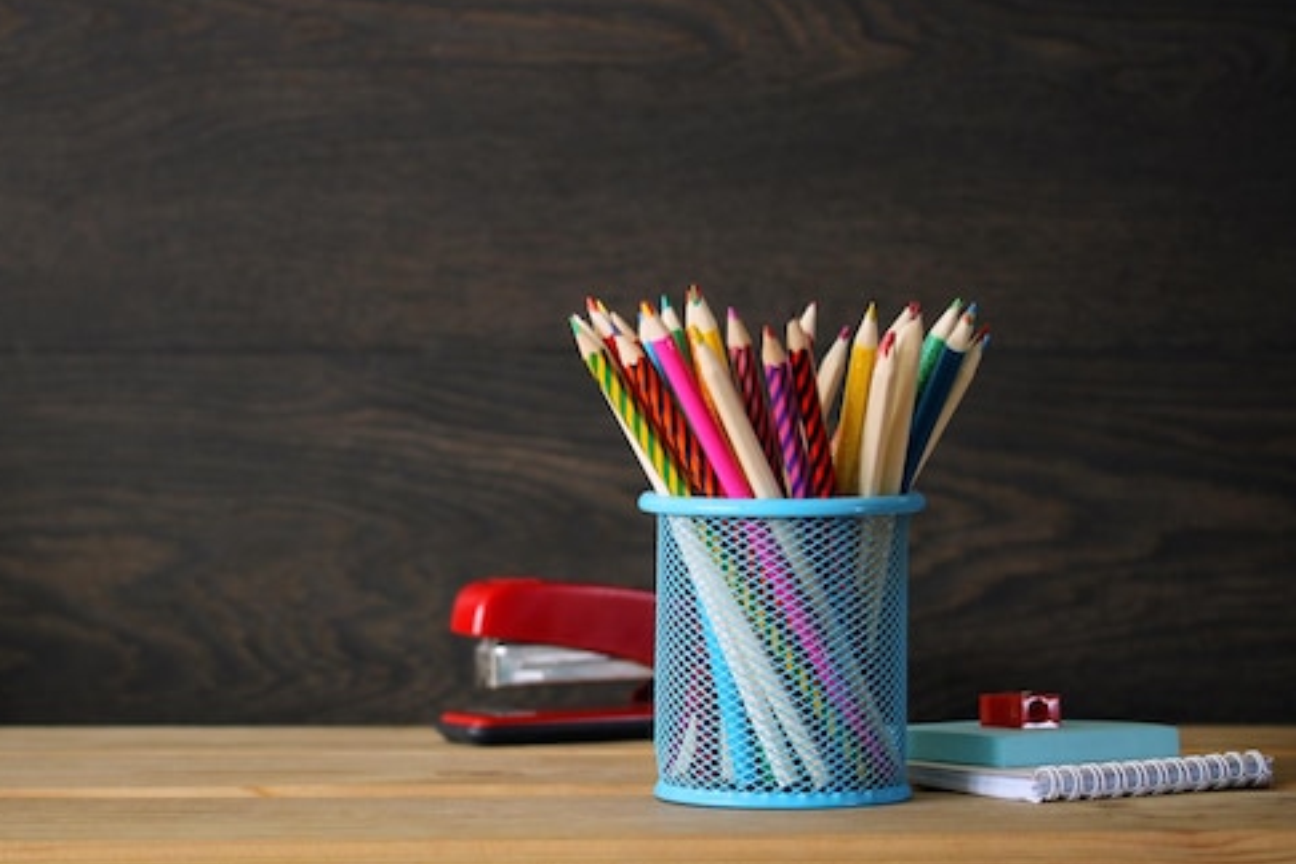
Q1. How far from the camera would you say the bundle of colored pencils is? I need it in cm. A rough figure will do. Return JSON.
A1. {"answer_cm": 100}

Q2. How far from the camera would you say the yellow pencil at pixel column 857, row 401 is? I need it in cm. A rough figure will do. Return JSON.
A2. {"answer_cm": 102}

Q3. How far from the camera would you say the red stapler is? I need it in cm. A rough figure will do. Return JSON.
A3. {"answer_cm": 124}

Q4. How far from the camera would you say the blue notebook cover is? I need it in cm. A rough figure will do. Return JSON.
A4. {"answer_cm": 105}

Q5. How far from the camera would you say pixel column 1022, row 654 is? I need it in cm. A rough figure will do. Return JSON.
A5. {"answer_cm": 136}

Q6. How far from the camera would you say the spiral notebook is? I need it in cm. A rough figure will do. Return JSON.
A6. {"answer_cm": 103}

